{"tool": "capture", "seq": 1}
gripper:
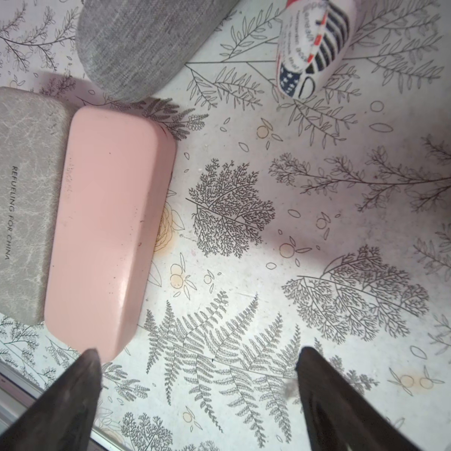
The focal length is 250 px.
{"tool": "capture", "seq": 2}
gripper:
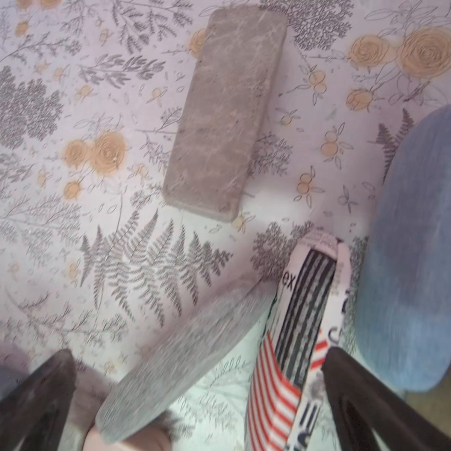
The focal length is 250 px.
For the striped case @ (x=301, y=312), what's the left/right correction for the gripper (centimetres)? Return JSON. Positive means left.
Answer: {"left_cm": -6.6}
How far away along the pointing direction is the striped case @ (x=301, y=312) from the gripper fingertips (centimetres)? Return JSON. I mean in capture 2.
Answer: {"estimate_cm": 5.9}
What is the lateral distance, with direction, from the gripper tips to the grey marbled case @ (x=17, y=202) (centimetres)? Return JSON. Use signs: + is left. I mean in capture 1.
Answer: {"left_cm": 14.3}
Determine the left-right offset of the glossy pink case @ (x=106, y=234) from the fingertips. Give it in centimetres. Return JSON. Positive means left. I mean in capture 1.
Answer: {"left_cm": 6.4}
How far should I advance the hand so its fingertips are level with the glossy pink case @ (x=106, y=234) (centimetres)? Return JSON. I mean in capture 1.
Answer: {"estimate_cm": 8.7}
